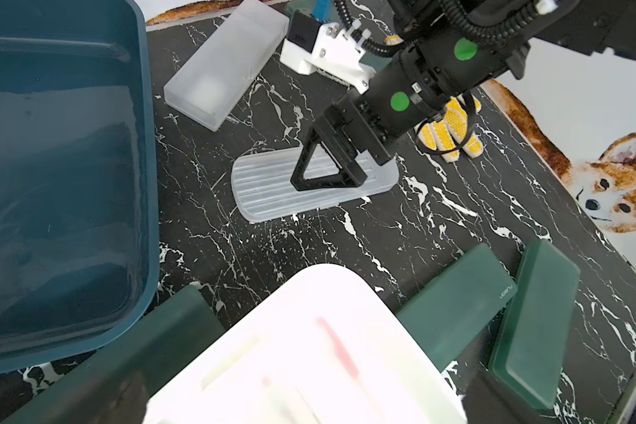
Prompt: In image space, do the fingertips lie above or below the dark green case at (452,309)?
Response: below

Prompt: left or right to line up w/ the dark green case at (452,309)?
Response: right

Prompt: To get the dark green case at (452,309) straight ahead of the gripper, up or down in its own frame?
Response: down

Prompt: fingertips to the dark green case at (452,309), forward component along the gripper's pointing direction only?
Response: about 220 mm

